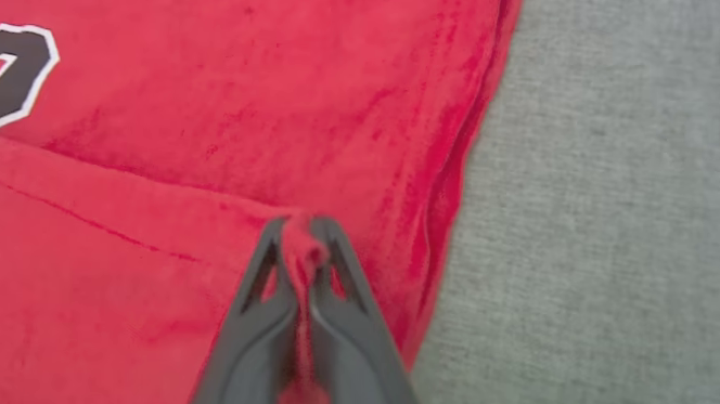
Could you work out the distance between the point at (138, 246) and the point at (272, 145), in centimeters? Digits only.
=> 4.8
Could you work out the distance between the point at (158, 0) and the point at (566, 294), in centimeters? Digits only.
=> 16.2
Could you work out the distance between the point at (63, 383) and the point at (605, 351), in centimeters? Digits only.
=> 14.2
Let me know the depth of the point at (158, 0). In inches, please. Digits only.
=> 7.2
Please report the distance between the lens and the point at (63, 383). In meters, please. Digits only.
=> 0.138
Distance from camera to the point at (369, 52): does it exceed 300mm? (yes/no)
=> no
